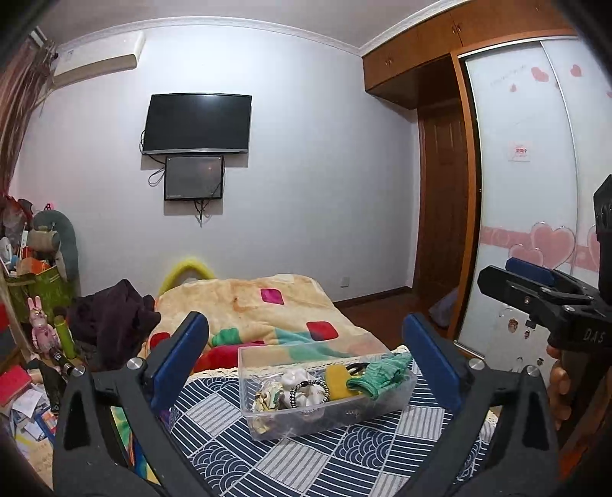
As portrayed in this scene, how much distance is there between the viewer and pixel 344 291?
206.1 cm

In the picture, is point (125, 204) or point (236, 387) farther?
point (125, 204)

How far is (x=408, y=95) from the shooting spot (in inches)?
67.98

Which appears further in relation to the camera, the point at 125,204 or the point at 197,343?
the point at 125,204

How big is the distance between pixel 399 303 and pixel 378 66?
89.32 inches

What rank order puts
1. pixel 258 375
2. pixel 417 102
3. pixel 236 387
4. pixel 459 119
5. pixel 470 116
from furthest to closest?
pixel 417 102 → pixel 459 119 → pixel 470 116 → pixel 258 375 → pixel 236 387

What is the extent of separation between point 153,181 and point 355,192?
61.04 inches

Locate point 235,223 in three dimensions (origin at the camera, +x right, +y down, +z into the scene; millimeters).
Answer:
(-482, -163, 1547)

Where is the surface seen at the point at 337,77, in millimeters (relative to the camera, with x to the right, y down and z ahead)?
(270, -1481, 1660)

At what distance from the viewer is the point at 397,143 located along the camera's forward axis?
2048 millimetres

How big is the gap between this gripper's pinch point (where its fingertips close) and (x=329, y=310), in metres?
0.77

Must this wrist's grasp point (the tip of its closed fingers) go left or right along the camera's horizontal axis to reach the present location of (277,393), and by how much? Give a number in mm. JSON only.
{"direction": "left", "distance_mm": 37}

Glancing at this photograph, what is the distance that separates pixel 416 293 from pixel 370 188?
1.21 metres

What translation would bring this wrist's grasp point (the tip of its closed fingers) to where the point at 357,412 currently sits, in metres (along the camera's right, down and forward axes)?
(0.073, 0.201, 0.139)

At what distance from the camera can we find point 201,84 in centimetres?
123.8

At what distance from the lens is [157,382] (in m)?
0.06

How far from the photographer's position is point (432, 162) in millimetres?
1957

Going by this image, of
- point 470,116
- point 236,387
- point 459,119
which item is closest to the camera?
point 236,387

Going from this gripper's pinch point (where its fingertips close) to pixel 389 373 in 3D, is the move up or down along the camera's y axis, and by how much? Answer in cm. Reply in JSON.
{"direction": "down", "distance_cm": 13.8}

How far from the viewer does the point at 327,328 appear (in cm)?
71.6

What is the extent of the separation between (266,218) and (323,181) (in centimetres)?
53.1

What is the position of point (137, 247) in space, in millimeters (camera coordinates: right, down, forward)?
(-1120, 1, 1272)

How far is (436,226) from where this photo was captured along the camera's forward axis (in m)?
2.00

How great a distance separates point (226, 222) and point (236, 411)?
1371 millimetres

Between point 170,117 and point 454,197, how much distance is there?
7.565ft

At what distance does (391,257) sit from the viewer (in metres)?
2.24

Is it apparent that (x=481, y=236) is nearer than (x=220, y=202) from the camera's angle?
Yes
